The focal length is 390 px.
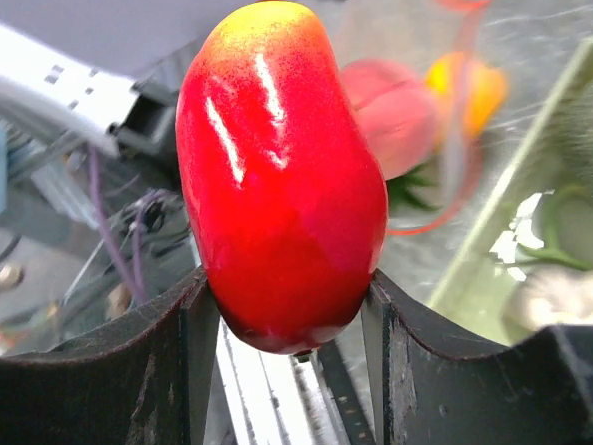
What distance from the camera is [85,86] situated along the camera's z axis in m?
0.353

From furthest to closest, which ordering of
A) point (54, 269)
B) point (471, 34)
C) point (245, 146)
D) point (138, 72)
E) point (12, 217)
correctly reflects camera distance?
point (54, 269), point (12, 217), point (138, 72), point (471, 34), point (245, 146)

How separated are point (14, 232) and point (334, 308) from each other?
3.196 ft

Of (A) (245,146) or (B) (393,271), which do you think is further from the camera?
(B) (393,271)

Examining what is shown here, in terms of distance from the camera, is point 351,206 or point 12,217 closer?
point 351,206

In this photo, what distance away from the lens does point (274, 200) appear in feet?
0.334

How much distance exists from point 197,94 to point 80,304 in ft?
3.046

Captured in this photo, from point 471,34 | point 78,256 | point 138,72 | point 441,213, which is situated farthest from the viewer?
point 78,256

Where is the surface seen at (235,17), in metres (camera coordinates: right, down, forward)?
(-0.017, -0.056, 0.108)

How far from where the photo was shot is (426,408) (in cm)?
7.0

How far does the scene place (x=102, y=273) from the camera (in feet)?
3.641

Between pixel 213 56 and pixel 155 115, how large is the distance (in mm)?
289

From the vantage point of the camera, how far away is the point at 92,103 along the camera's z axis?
13.81 inches

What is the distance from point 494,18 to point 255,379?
19.02 inches

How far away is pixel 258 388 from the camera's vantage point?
0.374 meters

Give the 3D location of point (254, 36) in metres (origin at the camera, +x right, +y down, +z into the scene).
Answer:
(-0.011, -0.049, 0.103)

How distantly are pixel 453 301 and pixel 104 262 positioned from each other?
999 millimetres

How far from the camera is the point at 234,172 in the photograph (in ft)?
0.337

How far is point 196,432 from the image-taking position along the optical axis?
0.109 meters

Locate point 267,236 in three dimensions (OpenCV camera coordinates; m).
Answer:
(-0.007, 0.004, 0.104)

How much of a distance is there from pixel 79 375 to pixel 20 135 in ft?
2.649

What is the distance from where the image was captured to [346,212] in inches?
4.25

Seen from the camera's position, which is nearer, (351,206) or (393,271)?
(351,206)
